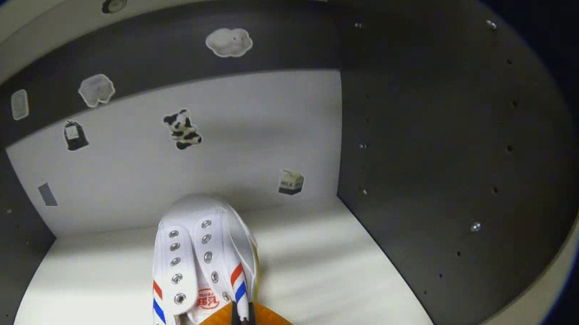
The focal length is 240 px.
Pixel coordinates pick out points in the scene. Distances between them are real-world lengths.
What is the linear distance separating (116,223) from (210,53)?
11.97 inches

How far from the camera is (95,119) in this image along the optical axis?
195 millimetres

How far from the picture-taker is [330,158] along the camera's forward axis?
12.94 inches

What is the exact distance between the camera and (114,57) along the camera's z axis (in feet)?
0.571

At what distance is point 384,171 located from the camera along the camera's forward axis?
23.2 centimetres

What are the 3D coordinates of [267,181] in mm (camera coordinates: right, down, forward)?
(-30, 29, 313)

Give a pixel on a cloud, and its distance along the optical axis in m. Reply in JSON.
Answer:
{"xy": [230, 41], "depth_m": 0.216}

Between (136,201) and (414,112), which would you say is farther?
(136,201)

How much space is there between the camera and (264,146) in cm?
28.9

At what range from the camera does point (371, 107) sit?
23.2 centimetres

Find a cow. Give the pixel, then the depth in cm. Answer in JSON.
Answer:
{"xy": [182, 129], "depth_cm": 24.3}

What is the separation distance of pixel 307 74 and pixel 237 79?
8.4cm

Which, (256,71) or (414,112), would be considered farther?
(256,71)

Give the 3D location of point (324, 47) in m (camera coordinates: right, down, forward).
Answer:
(0.051, -0.162, 0.250)

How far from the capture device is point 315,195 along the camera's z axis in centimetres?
35.2

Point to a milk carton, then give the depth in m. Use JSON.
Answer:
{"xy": [289, 182], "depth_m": 0.327}

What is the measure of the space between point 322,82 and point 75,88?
30.1cm

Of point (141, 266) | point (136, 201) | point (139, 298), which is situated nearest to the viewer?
point (139, 298)

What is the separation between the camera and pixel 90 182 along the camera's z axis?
0.222m

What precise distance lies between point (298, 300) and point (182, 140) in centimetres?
24.0
